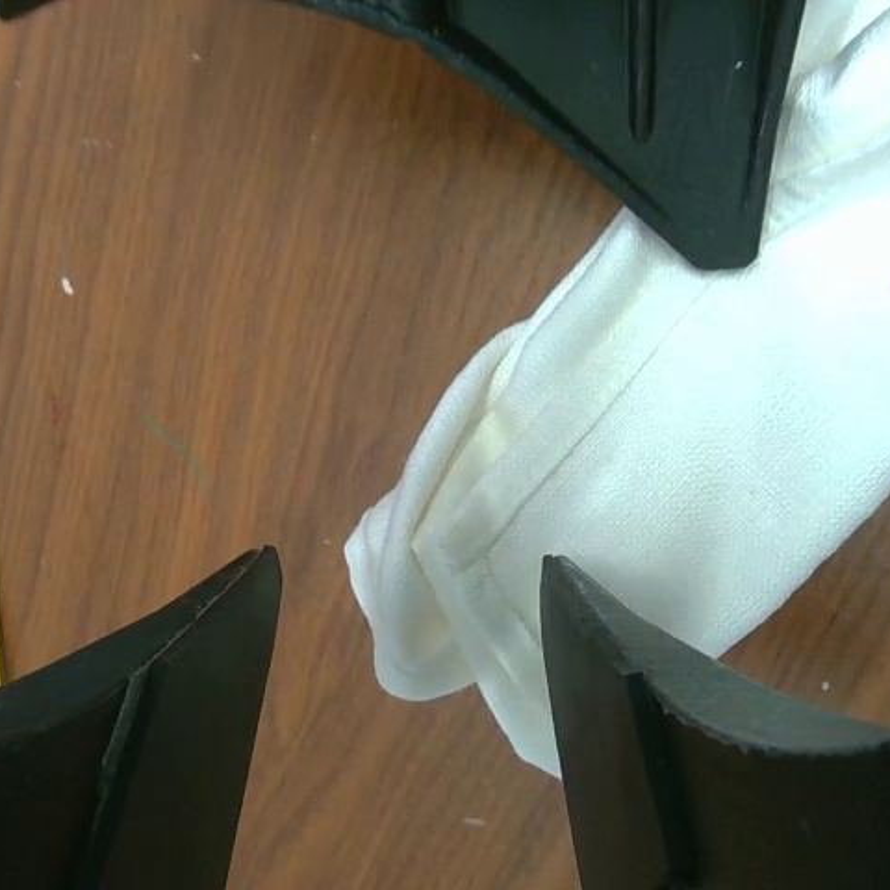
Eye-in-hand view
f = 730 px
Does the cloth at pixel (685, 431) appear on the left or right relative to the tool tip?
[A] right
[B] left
A
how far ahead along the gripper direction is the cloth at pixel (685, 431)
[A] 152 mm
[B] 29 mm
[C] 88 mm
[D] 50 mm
B
